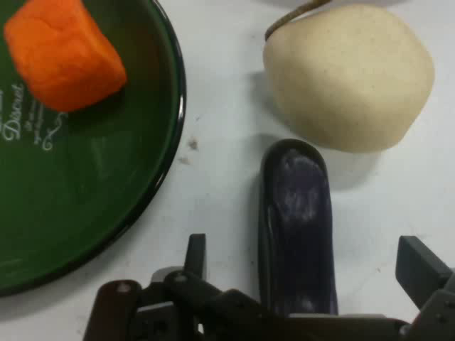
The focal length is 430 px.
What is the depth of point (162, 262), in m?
0.249
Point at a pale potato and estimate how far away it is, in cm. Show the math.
Pixel: (349, 75)
Edges: (264, 66), (431, 87)
Span in the image = √((431 - 264)² + (87 - 66)²) = 168 px
Actual span ≈ 8.7 cm
Depth = focal length · actual span / span in the image = 430 · 8.7 / 168 = 22.3 cm
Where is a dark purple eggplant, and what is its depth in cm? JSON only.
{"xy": [296, 206], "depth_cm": 21.3}
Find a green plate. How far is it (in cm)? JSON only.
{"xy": [106, 177], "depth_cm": 26.2}
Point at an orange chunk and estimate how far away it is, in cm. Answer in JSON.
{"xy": [65, 54], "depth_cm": 22.9}
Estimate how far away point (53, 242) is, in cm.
25.3
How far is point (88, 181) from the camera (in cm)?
26.3
